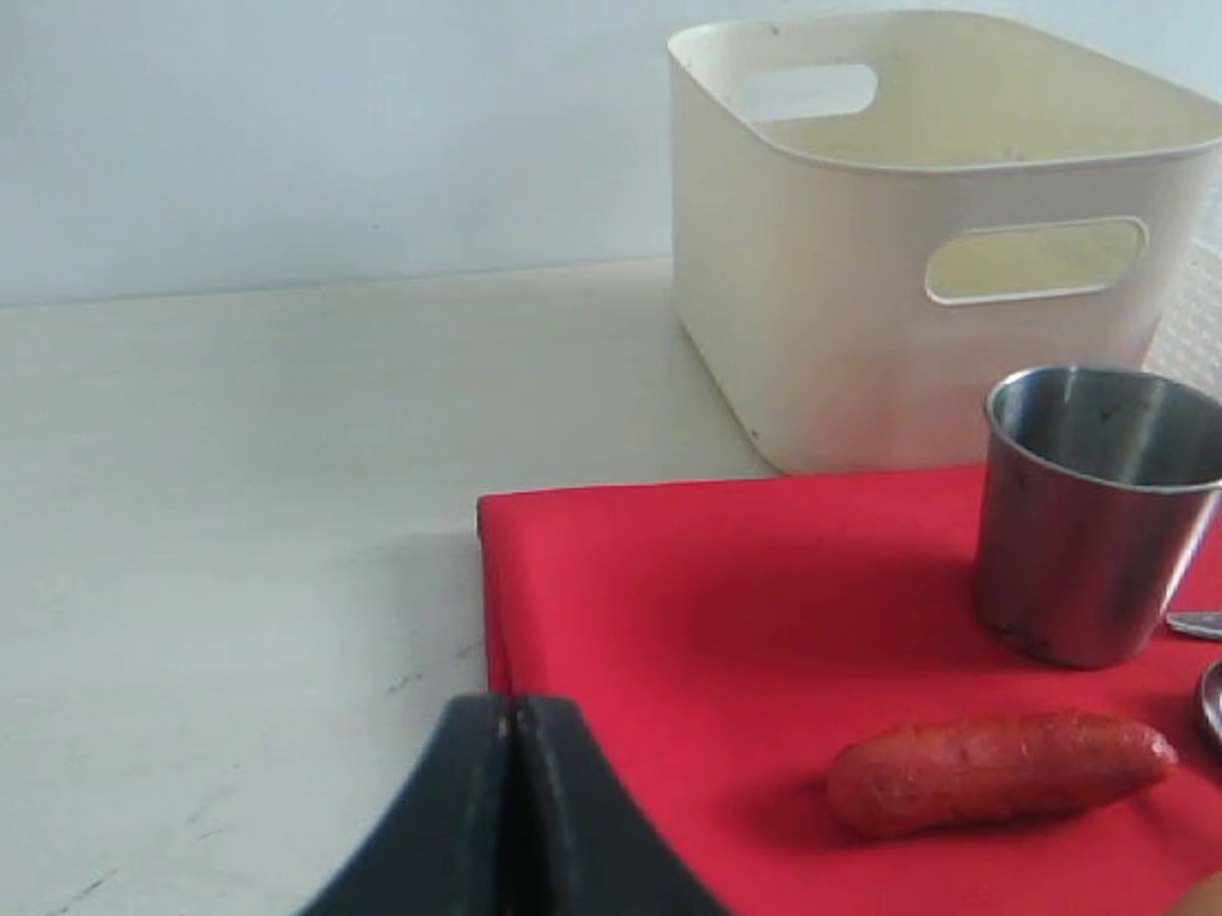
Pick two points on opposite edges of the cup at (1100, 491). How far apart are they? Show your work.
True size ≈ 10.3 cm
Opposite edges: (1090, 669), (1108, 370)
Apparent size = sqrt((1108 - 1090)^2 + (669 - 370)^2) = 300 px
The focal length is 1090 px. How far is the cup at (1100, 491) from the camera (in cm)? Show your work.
Distance = focal length * true size / apparent size = 1090 * 10.3 / 300 = 37.4 cm
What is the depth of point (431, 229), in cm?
68.3
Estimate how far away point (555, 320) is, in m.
0.639
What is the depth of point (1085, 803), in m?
0.316
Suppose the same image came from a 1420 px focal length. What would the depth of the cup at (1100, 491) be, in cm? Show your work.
Distance = focal length * true size / apparent size = 1420 * 10.3 / 300 = 48.8 cm
